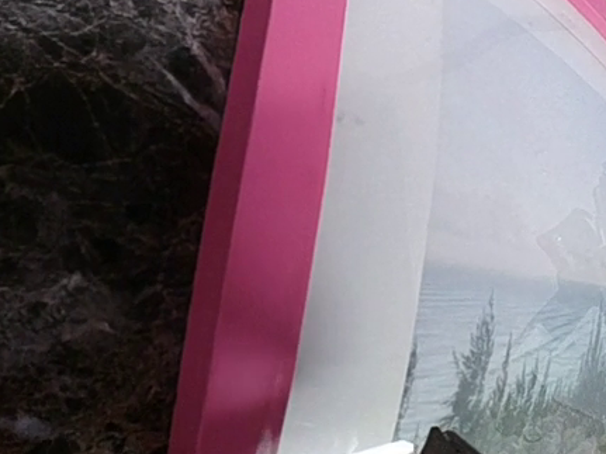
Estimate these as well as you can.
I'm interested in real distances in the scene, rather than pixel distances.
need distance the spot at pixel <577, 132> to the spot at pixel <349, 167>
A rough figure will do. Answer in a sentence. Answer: The vector from the spot at pixel <577, 132> to the spot at pixel <349, 167> has a length of 14 cm.
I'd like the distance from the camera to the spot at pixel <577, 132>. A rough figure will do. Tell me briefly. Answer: The depth of the spot at pixel <577, 132> is 20 cm.
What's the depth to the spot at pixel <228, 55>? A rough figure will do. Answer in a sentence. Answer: The image puts the spot at pixel <228, 55> at a depth of 12 cm.
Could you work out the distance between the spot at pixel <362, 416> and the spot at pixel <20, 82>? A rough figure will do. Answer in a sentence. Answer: The distance of the spot at pixel <362, 416> from the spot at pixel <20, 82> is about 12 cm.
